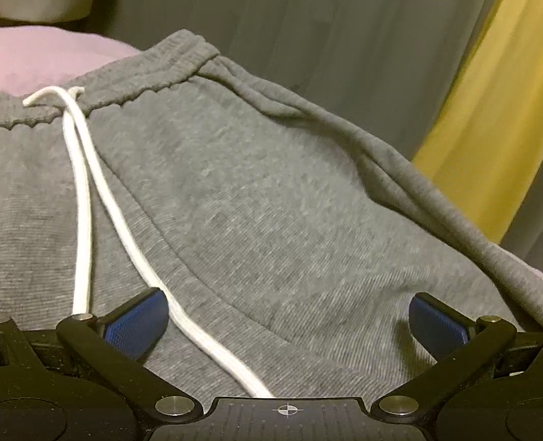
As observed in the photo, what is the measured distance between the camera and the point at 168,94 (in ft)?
0.875

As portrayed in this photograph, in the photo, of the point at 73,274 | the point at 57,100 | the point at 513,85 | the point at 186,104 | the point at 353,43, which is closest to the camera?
the point at 73,274

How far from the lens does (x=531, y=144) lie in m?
0.719

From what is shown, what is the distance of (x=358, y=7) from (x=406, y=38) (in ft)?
0.468

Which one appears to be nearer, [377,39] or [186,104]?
[186,104]

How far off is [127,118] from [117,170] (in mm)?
60

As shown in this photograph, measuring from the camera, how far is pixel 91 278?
0.139 m

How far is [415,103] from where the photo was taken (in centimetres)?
84.3

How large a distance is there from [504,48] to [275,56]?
598mm

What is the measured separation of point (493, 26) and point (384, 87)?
0.317 metres

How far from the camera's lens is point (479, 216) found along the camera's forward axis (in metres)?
0.833

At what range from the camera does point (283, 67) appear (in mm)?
969

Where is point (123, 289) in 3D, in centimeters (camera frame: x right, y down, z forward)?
(-5.8, 2.7, 14.0)

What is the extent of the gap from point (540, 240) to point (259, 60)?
904 mm

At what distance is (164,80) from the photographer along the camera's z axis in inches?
10.97

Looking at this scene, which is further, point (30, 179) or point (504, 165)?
point (504, 165)

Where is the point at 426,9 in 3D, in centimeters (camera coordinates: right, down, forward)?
(36.3, -49.6, 74.3)

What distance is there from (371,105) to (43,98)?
82.3 cm

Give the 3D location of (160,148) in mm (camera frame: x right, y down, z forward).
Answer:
(-65, -41, 212)

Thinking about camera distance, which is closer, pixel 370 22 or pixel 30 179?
pixel 30 179

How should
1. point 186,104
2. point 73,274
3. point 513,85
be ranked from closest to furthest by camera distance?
point 73,274 → point 186,104 → point 513,85

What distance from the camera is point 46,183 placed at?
0.163 m

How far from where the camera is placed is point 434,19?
0.743m
